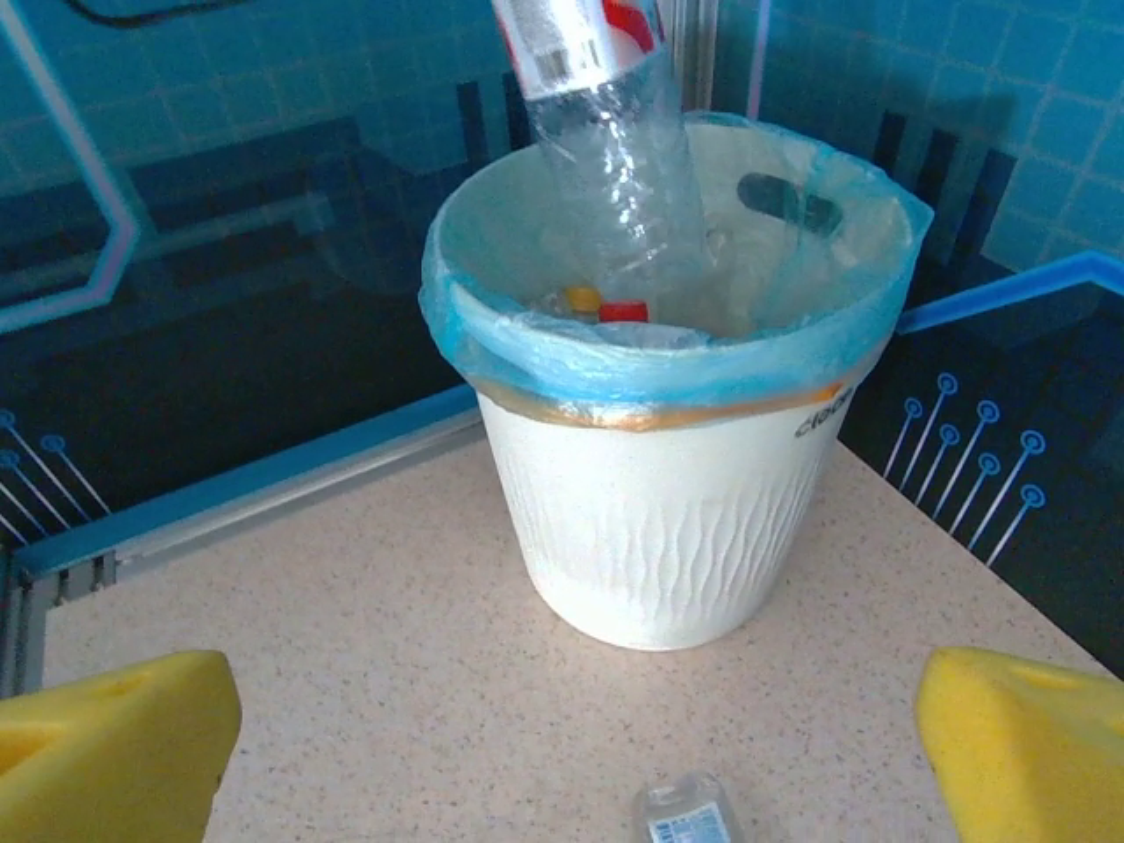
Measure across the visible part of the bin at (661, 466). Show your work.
Physical span ~ 24.8 cm
Opposite edges: (425, 257), (830, 447)
Span in the image = sqrt((830 - 425)**2 + (447 - 257)**2) = 447 px
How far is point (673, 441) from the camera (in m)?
0.332
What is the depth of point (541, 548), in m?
0.474
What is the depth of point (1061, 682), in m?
0.077
